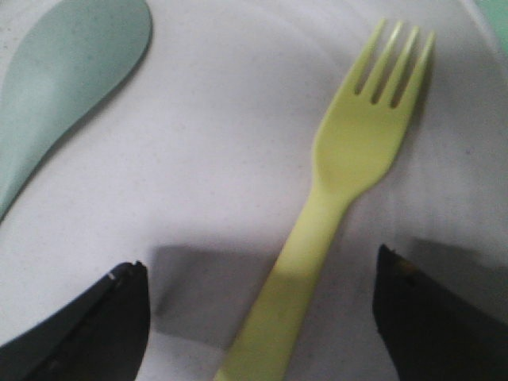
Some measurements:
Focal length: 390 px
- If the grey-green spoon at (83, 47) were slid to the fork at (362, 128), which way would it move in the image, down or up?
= down
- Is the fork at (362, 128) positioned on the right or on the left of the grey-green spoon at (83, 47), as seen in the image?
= right
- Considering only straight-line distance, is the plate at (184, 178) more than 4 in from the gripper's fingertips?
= no
